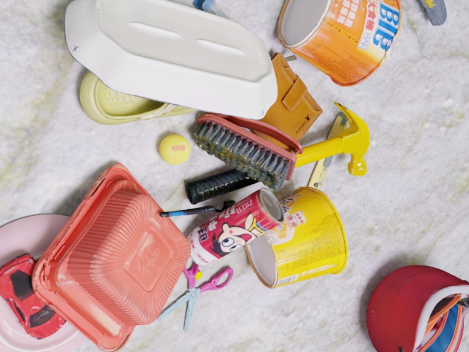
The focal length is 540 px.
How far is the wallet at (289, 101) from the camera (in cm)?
79.7
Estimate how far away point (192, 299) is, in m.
0.777
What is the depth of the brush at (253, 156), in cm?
72.1
